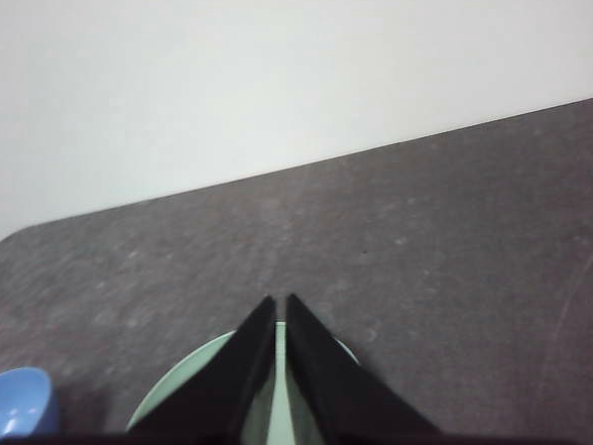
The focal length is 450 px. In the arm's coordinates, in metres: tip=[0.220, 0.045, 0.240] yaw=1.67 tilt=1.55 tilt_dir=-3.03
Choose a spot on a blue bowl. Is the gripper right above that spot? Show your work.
Blue bowl: at (2, 410)
Spot straight below the gripper: below the image
Offset right in the image ≈ -0.345 m
Offset up in the image ≈ 0.224 m
Image right, in the arm's axes = (cos(yaw), sin(yaw)) = (cos(1.67), sin(1.67)) = (-0.099, 0.995)
Image up, in the arm's axes = (-sin(yaw), cos(yaw)) = (-0.995, -0.099)
Move = offset right × image right + offset up × image up = -0.345 × (-0.099, 0.995) + 0.224 × (-0.995, -0.099) = (-0.189, -0.365) m
New position = tip + move = (0.220, 0.045) + (-0.189, -0.365) = (0.031, -0.320) m
Length of the move = √((-0.189)² + (-0.365)²) = 0.411 m
Lined up (within 0.02 m)? 0.411 ≥ 0.02, so no
